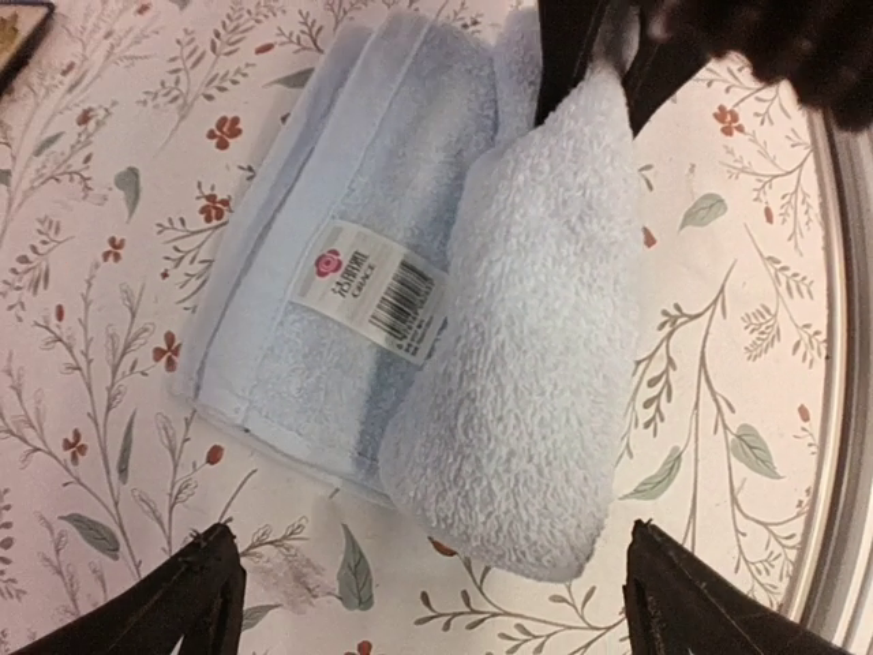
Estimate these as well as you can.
Operator: Lateral offset direction of the white sewn label relative to the TCP: left or right?
Robot: Relative to the end effector, the white sewn label falls on the left.
Operator: How far is the towel located at x=498, y=453 in front of your fingers, counting only the gripper's forward direction, in inches?
Robot: Counting only the direction the gripper points, the towel located at x=498, y=453 is ahead of the jaw tips by 0.3 inches.
Operator: Compute the x-y correction (gripper frame, no approach) needed to point the gripper at the towel located at x=498, y=453. (Unit: inches)
Robot: You point straight at the towel located at x=498, y=453 after moving 0.5 inches right and 0.9 inches up.
Operator: Along the approach axis only, how far from the fingertips to the white sewn label, in inches?
Robot: Measured along the approach axis, the fingertips are short of the white sewn label by 3.1 inches.
Operator: In the picture from the camera on the wrist, what's the up/down difference between the white sewn label and the gripper's direction line, in inches?
Robot: To line the gripper up with the white sewn label in its own frame, it must move 1.4 inches up.
